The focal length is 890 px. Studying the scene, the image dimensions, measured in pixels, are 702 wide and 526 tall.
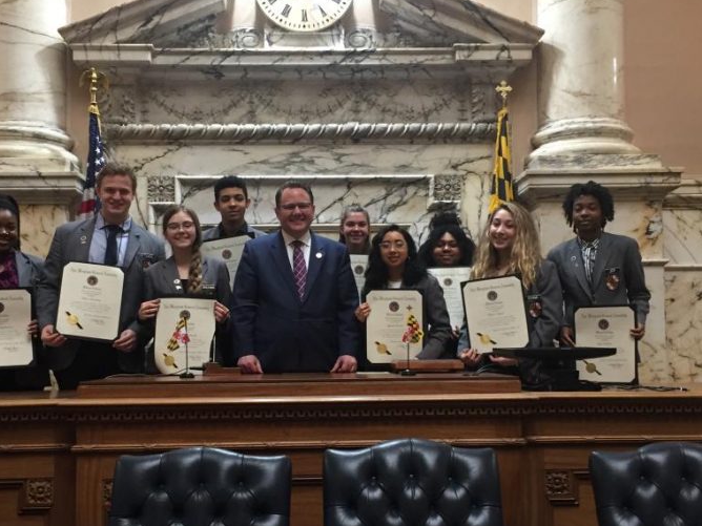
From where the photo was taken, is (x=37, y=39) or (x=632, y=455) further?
(x=37, y=39)

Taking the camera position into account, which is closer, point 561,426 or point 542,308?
point 561,426

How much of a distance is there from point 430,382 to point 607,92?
405 cm

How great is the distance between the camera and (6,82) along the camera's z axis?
6683 millimetres

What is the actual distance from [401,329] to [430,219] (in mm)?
2663

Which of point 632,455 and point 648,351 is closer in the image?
point 632,455

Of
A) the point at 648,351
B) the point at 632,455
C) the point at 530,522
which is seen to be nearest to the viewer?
the point at 632,455

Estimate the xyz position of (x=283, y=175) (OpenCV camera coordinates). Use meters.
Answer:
(-0.52, -0.67, 6.92)

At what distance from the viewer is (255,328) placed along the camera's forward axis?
178 inches

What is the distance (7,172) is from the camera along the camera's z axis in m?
6.33

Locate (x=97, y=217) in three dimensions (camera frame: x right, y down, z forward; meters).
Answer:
(-1.37, -0.24, 4.80)

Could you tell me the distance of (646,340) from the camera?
21.3 ft

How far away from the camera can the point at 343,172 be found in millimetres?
6966

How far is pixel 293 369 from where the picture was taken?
444 centimetres

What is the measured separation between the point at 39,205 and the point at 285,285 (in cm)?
281

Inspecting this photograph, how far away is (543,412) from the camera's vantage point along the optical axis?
3.51 m

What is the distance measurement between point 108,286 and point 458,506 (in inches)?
89.6

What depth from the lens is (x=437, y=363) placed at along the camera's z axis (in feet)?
12.8

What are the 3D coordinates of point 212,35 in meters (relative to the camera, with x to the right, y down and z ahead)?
(-1.09, -1.79, 7.06)

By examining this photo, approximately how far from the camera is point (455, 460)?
278cm

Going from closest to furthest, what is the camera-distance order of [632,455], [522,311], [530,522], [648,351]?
[632,455] → [530,522] → [522,311] → [648,351]

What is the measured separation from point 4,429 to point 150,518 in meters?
1.07

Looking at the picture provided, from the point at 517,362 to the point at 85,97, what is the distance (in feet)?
13.9
